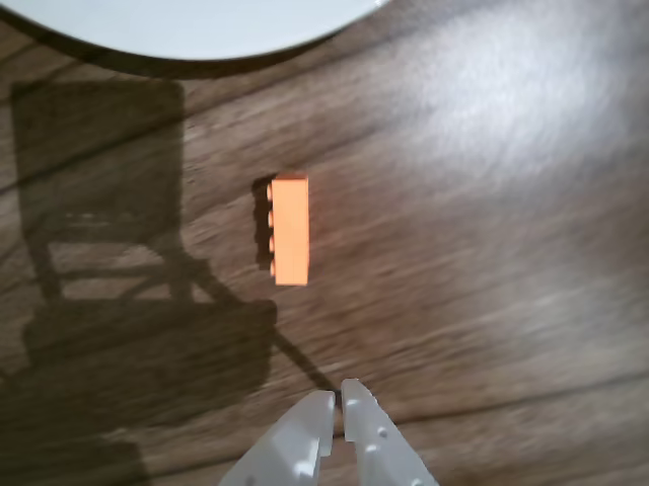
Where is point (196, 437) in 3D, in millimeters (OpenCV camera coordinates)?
(-46, 79, 161)

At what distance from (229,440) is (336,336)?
7.1 centimetres

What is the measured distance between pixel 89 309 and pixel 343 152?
11.9 centimetres

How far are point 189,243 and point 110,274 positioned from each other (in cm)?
3.6

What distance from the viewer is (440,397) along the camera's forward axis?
151mm

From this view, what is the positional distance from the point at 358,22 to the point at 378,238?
0.072m

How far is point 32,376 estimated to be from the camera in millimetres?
156

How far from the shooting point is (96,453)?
0.542 feet

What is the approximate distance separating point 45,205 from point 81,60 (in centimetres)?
5.4

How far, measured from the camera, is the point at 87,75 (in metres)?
0.122

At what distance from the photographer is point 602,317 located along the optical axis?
0.138m

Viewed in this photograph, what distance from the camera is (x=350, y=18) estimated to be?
9.4 cm

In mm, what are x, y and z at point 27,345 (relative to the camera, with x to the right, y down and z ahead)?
(-116, 35, 152)

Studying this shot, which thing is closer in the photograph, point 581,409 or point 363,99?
point 363,99

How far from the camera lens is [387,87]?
11.9cm

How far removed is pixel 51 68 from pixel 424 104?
0.129 meters

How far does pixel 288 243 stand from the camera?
11.7 cm

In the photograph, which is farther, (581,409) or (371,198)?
(581,409)

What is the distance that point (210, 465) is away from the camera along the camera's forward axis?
0.165 meters

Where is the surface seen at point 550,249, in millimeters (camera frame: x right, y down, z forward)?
(94, -6, 131)

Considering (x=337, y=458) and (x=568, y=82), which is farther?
(x=337, y=458)
